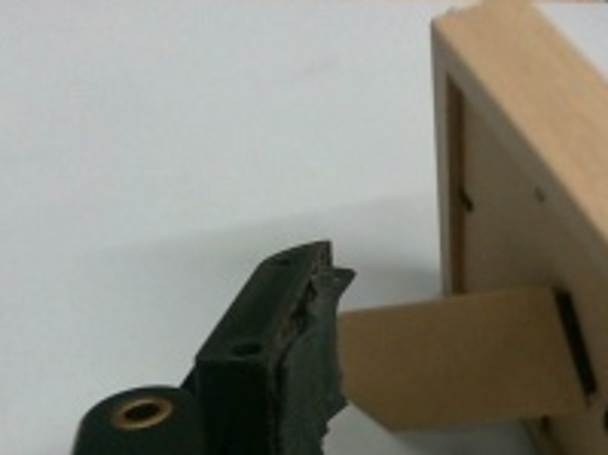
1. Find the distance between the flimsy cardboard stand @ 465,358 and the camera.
176 millimetres
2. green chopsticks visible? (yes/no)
no
